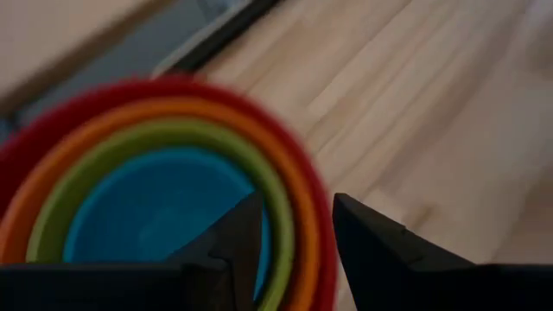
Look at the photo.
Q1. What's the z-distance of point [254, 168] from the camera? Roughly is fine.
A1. About 22 centimetres.

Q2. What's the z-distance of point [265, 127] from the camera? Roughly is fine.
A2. About 22 centimetres.

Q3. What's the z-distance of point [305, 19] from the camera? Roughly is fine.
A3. About 38 centimetres.

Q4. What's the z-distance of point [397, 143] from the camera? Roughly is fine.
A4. About 33 centimetres.

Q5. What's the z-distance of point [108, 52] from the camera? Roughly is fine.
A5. About 35 centimetres.

